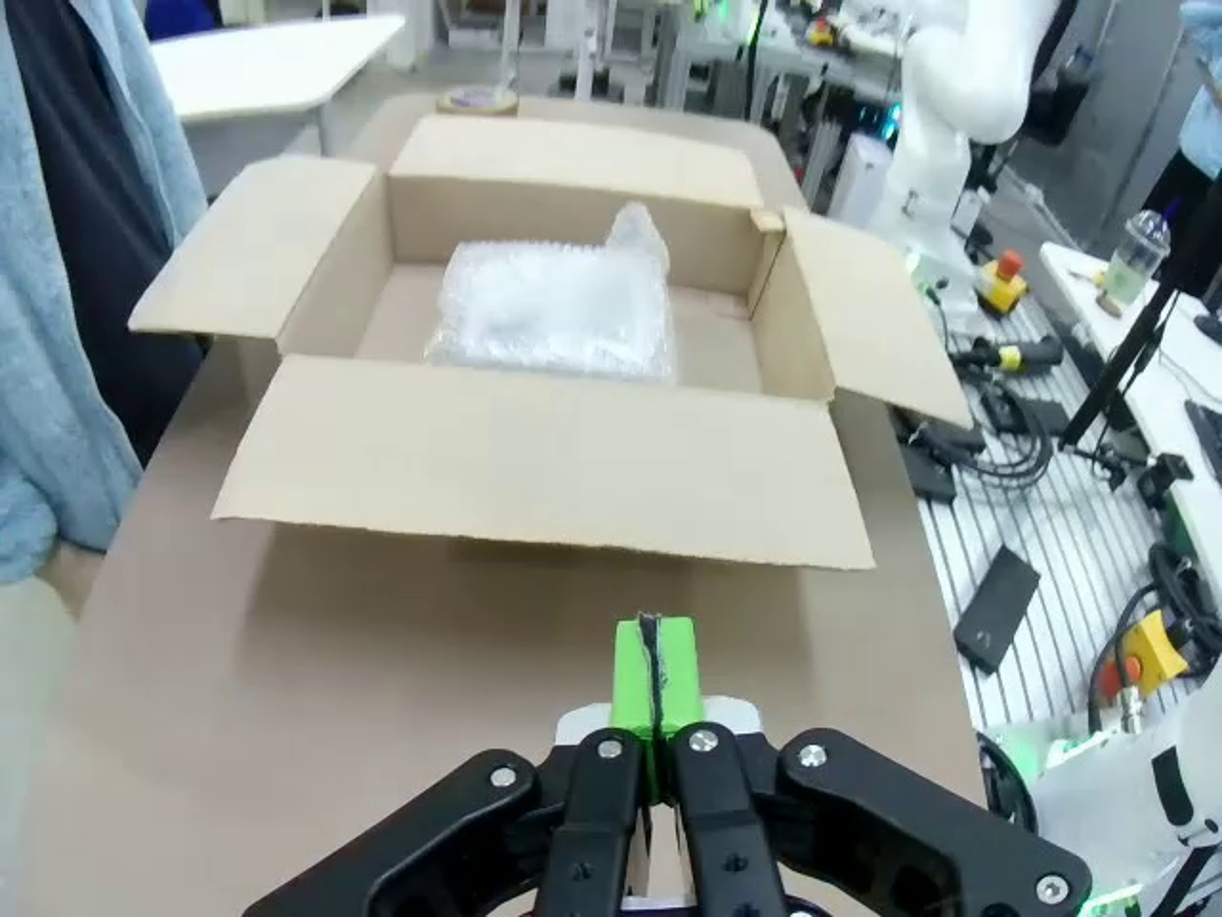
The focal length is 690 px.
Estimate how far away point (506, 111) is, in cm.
81.0
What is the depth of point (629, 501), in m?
0.339
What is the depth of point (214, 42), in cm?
120.4
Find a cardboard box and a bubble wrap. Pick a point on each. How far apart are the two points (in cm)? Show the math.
Cardboard box: pixel (316, 258), depth ≈ 45.3 cm
Bubble wrap: pixel (548, 306), depth ≈ 50.2 cm
Offset across the image ≈ 17.0 cm
Depth offset = 50.2 - 45.3 = 4.9 cm
Distance = sqrt(offset across the image^2 + depth offset^2) = sqrt(17.0^2 + 4.9^2) = 17.7 cm
